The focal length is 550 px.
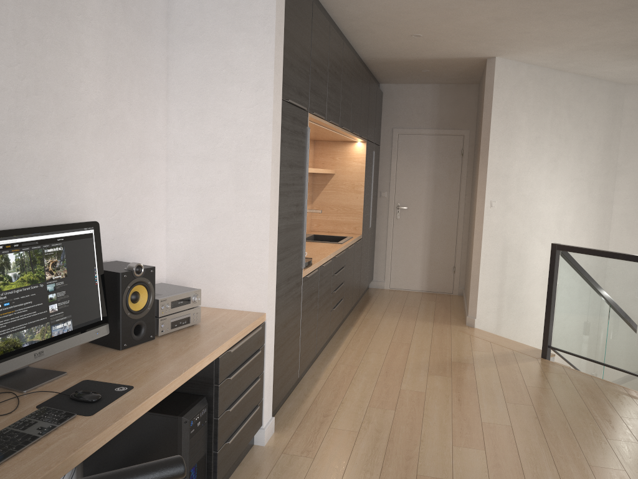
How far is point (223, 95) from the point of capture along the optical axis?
291 cm

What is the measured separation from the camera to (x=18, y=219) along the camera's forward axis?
2003 millimetres

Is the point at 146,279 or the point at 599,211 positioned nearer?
the point at 146,279

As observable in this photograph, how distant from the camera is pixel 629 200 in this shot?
6668 mm

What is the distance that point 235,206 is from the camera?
296cm

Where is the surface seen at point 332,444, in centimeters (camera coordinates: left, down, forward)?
(-8, 115, 311)

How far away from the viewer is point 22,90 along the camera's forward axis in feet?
6.50

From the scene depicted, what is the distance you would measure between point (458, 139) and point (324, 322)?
3.65 meters

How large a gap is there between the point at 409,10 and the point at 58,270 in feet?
10.1

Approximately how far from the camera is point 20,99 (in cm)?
198

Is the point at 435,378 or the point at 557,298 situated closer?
the point at 435,378

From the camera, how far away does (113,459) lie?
229 centimetres

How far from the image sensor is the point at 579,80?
608cm

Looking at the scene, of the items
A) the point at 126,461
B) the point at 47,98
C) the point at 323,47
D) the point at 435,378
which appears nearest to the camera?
the point at 47,98

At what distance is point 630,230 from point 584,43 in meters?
2.95

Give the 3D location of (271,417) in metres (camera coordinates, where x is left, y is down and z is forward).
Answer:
(0.28, 1.03, 3.19)

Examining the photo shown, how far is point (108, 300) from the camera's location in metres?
2.28

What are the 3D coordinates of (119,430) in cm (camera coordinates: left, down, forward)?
(60, 57, 166)

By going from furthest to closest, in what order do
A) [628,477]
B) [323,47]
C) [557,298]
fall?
1. [557,298]
2. [323,47]
3. [628,477]

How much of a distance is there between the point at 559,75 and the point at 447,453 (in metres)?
4.48

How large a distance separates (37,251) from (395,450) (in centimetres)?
214

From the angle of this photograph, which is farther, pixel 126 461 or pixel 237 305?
pixel 237 305

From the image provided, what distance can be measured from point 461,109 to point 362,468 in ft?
17.2
